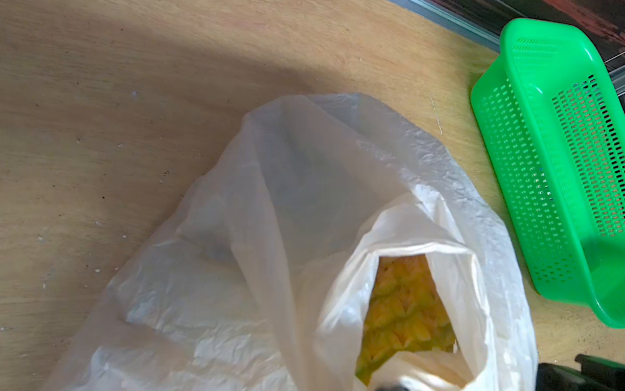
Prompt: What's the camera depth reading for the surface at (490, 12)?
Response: around 0.497 m

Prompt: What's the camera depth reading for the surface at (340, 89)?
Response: around 0.382 m

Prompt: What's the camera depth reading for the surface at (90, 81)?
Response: around 0.297 m

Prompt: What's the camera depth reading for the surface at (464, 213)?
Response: around 0.141 m

